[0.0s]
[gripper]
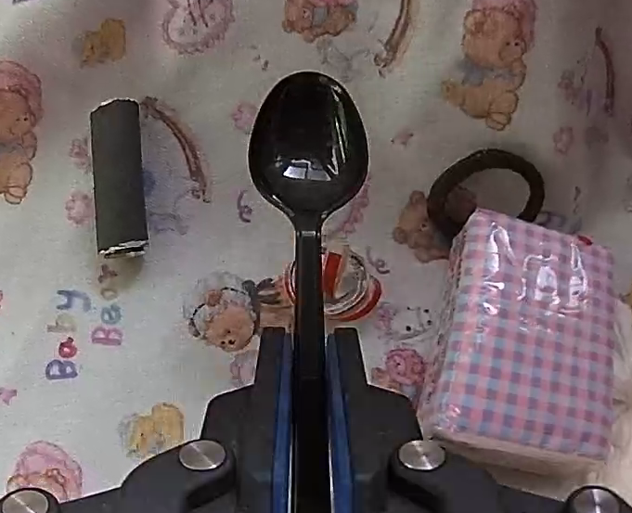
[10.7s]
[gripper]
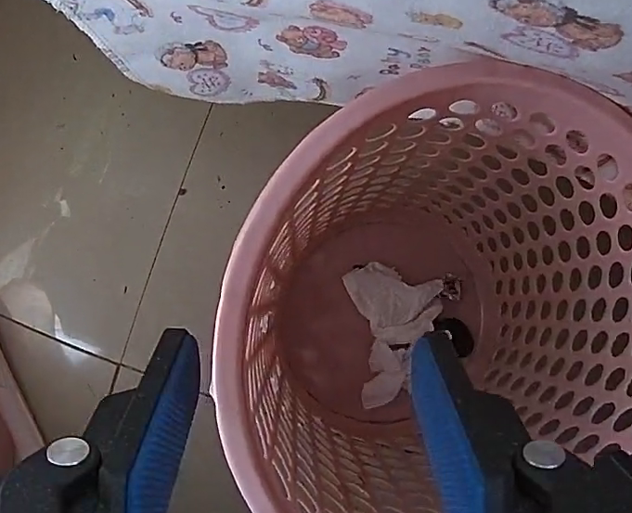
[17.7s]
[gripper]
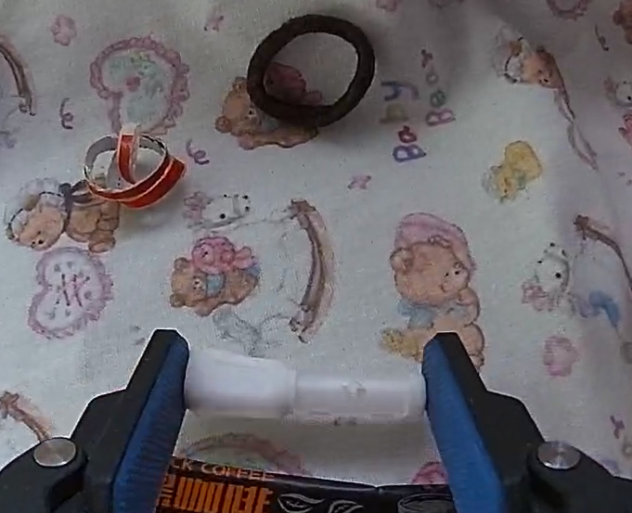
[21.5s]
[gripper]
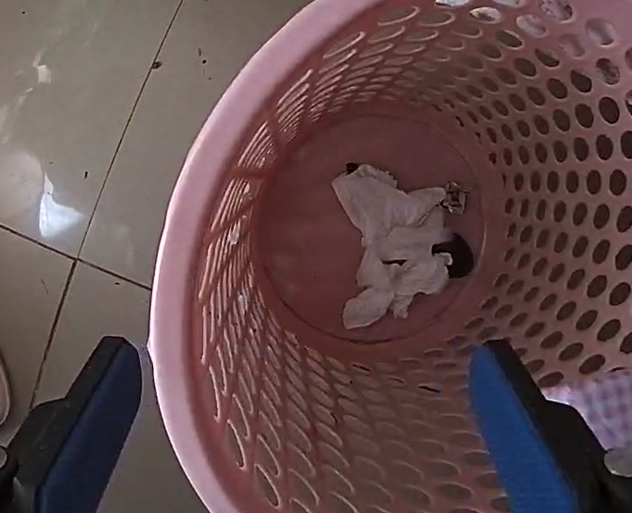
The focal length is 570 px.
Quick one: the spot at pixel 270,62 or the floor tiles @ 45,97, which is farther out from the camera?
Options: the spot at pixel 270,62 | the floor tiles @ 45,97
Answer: the floor tiles @ 45,97
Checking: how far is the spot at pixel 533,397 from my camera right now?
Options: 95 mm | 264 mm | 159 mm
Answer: 95 mm
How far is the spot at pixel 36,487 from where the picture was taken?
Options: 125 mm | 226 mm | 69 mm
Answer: 69 mm
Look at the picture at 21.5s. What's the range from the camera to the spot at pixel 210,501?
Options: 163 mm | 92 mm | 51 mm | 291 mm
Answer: 163 mm
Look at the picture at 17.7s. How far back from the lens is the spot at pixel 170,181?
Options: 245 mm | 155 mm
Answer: 155 mm
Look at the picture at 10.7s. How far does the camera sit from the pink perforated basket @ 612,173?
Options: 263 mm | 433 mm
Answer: 263 mm
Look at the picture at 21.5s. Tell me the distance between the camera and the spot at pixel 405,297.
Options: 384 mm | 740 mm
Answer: 384 mm
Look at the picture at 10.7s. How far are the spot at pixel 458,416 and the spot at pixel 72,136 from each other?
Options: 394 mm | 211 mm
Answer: 394 mm
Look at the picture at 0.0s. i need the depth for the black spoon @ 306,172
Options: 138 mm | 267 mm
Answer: 138 mm
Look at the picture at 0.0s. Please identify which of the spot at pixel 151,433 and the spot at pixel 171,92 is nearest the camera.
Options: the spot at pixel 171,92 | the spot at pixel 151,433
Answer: the spot at pixel 151,433
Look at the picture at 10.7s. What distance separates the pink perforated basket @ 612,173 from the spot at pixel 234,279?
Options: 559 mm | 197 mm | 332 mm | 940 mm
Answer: 197 mm
